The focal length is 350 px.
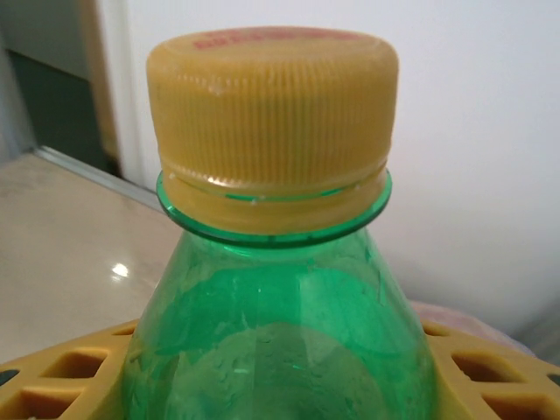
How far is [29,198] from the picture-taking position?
73.5 centimetres

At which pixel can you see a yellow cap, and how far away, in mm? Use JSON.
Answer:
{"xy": [272, 97], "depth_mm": 47}

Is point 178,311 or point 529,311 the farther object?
point 529,311

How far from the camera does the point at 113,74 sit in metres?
0.74

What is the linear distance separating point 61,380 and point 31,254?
0.71 m

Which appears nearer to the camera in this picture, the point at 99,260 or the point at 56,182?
the point at 99,260

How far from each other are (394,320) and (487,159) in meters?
0.55

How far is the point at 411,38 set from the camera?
1.560 ft

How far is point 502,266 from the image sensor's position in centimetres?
60.6

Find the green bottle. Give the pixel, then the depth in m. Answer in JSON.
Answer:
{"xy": [280, 332], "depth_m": 0.059}

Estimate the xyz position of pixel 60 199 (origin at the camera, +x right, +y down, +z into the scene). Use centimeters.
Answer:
(-47.5, -1.9, 74.8)

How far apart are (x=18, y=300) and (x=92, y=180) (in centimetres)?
33.0

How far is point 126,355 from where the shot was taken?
69 mm

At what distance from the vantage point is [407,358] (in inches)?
2.59

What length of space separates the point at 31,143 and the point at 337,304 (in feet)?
3.46

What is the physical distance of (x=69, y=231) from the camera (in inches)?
26.98

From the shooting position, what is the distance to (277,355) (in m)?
0.06

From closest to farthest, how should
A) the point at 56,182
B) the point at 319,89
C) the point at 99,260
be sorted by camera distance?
1. the point at 319,89
2. the point at 99,260
3. the point at 56,182

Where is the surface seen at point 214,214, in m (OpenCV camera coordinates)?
(-0.010, 0.001, 0.057)
